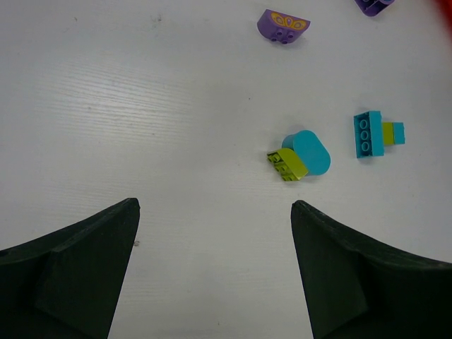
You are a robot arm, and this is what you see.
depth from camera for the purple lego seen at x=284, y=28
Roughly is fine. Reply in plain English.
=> The distance from the camera to the purple lego seen at x=284, y=28 is 35 centimetres.
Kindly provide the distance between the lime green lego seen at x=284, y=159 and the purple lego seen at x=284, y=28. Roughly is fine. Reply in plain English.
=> The distance separating the lime green lego seen at x=284, y=159 and the purple lego seen at x=284, y=28 is roughly 17 centimetres.
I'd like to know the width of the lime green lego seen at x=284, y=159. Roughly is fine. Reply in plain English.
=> The lime green lego seen at x=284, y=159 has a width of 4 centimetres.
